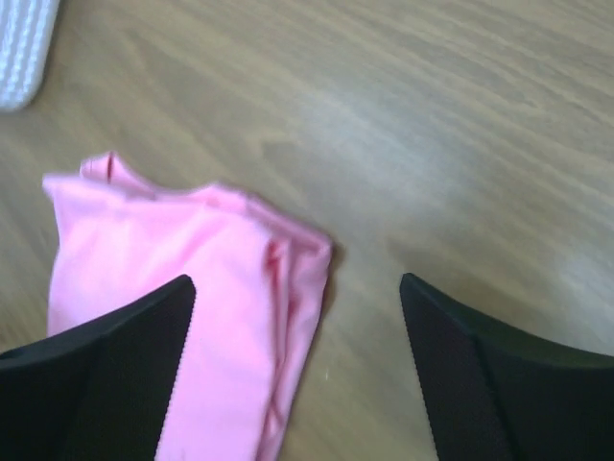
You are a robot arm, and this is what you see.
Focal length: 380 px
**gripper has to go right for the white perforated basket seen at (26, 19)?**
No.

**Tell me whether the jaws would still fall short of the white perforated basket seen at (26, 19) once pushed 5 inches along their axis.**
Yes.

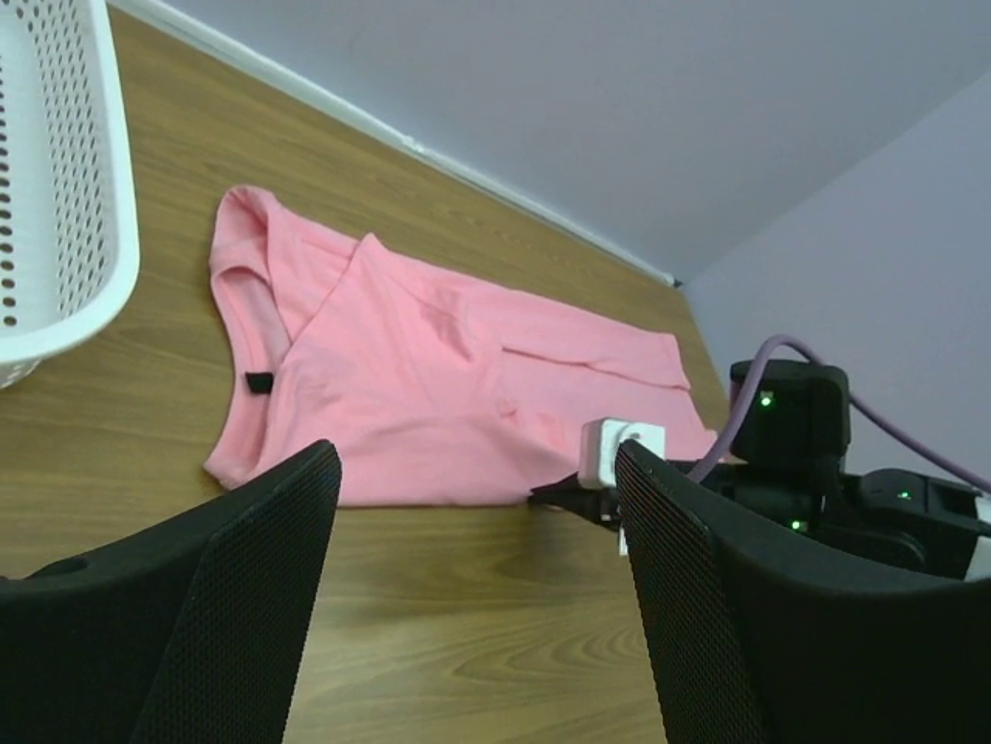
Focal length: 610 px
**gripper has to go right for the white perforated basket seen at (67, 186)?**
No.

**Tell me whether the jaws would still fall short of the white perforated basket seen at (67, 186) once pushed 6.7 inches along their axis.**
Yes.

